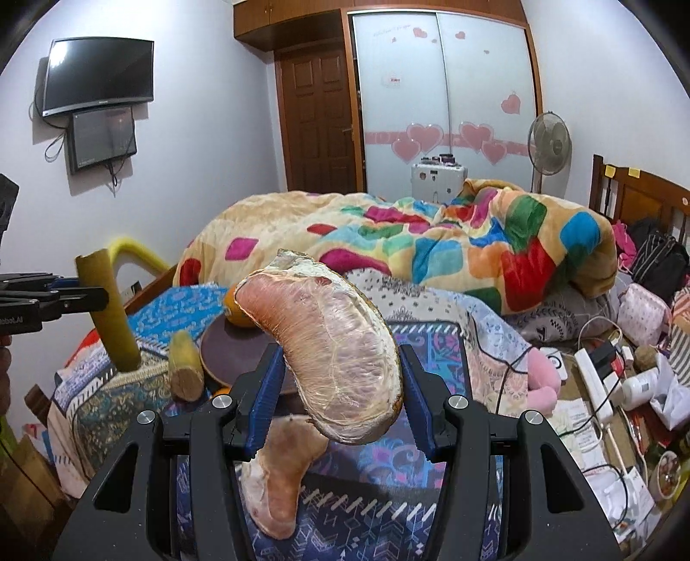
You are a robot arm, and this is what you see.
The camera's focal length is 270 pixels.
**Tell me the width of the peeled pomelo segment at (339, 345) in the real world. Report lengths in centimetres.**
Maybe 4.8 centimeters.

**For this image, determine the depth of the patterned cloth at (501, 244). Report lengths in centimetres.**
It's roughly 54.6 centimeters from the lens.

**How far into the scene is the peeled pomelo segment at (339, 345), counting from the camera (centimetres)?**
Around 11.2 centimeters.

